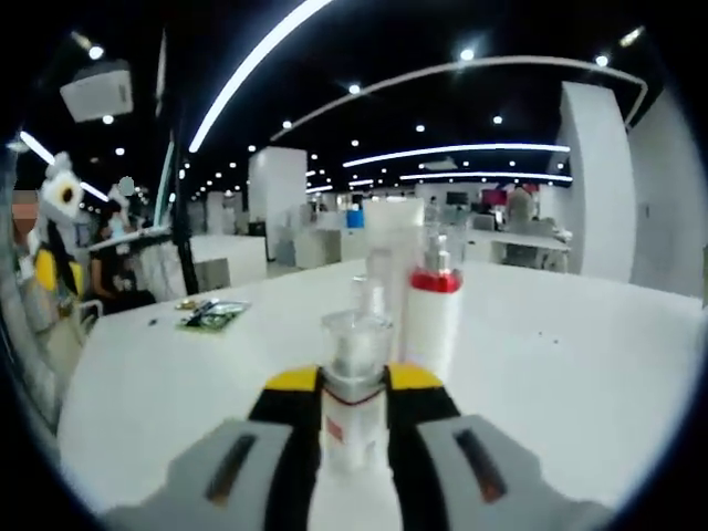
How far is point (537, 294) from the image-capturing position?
42.7 centimetres

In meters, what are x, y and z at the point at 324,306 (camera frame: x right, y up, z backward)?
(-0.057, -0.083, -0.440)

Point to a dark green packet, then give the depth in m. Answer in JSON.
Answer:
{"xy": [212, 315], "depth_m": 0.377}

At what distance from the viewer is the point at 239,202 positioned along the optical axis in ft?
16.616

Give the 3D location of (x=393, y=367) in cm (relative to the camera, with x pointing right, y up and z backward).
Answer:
(1.9, -5.0, -10.3)

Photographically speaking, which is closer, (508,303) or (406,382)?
(406,382)

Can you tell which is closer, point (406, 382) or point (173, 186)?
point (406, 382)

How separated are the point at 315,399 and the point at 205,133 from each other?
4.468 m

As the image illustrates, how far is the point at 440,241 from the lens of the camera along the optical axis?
0.158 meters

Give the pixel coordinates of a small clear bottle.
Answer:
(353,387)

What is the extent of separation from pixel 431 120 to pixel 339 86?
188.9cm

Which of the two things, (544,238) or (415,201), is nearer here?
(415,201)

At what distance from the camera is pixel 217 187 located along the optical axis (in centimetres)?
475.4

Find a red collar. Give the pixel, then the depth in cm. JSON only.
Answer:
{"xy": [435, 281], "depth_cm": 15.7}

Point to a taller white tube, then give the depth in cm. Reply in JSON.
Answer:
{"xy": [389, 249], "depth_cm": 18.9}

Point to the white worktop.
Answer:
(553, 365)

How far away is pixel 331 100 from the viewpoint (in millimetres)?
2929

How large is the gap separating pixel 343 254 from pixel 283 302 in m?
2.729

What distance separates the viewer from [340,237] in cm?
400.6

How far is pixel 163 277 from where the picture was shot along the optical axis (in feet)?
2.800

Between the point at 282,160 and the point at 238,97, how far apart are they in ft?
6.411

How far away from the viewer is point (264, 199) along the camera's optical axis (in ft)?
14.221
